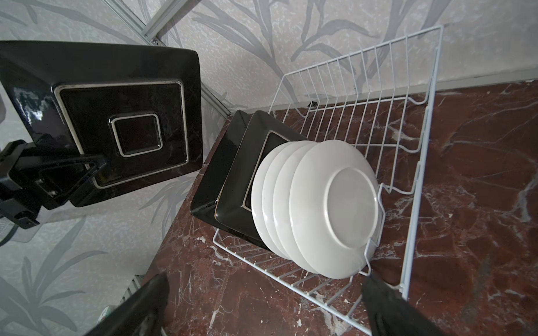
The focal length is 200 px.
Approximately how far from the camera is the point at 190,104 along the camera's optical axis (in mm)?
310

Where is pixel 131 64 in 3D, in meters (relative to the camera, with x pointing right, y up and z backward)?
(-0.177, 0.125, -0.247)

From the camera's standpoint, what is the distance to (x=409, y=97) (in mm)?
438

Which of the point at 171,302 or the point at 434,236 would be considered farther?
the point at 171,302

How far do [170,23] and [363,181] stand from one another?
0.702 meters

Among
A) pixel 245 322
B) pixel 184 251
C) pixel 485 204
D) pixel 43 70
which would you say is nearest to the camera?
pixel 43 70

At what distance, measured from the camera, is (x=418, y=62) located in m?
0.425

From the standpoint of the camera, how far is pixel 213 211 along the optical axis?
13.31 inches

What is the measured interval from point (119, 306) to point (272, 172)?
24.8 centimetres

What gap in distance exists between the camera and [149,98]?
268 mm

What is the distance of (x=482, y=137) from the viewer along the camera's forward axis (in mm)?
335

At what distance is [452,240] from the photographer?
29.7cm

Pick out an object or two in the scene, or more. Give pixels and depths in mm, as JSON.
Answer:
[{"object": "black square plate", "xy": [120, 115], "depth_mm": 258}]

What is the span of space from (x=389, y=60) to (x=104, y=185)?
0.589 m

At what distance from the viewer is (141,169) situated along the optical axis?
1.002ft

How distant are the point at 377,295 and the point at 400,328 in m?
0.013

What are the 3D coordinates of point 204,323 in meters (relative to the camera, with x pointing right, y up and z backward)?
(-0.158, -0.353, -0.467)

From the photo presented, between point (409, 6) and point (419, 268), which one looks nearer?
point (419, 268)
